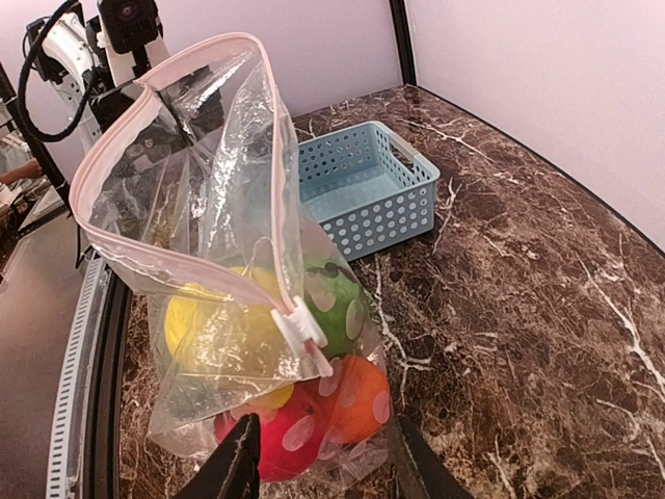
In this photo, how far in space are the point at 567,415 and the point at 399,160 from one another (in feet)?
1.288

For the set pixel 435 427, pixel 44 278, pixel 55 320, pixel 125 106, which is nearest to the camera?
pixel 125 106

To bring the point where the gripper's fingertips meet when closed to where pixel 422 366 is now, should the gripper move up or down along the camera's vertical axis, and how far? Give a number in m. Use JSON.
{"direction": "down", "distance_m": 0.060}

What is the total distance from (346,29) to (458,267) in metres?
0.717

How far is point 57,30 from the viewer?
33.4cm

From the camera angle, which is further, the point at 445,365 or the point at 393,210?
the point at 393,210

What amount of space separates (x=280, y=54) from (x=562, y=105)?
652mm

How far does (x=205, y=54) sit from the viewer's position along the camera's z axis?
16.2 centimetres

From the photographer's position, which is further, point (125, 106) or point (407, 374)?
point (407, 374)

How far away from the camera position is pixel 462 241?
0.423 m

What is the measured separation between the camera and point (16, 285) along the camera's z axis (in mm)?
634

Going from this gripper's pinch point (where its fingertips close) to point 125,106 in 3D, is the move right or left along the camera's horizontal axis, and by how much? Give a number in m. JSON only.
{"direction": "left", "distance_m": 0.148}

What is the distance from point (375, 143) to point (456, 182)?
14.3 centimetres

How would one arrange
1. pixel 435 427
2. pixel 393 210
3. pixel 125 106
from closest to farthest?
pixel 125 106
pixel 435 427
pixel 393 210

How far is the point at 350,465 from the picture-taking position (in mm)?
264

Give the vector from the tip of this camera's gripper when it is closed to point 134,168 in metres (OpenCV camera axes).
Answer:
(-0.092, -0.091, 0.060)

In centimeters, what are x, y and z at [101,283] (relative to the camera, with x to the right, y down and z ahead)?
(-38.5, 5.7, 53.5)

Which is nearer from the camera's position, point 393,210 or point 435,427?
point 435,427

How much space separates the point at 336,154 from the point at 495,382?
0.407 m

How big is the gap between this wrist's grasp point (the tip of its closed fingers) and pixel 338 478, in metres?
0.219

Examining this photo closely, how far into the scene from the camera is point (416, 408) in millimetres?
292

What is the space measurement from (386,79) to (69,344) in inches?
38.02

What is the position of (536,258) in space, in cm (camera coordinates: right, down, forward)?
(25.6, 1.0, 37.4)

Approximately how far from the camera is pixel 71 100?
1.512ft

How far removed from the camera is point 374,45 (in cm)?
84.0

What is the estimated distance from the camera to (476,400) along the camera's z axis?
28.1 cm

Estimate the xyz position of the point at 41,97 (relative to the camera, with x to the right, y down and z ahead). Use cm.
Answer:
(-68.5, -37.2, 62.1)
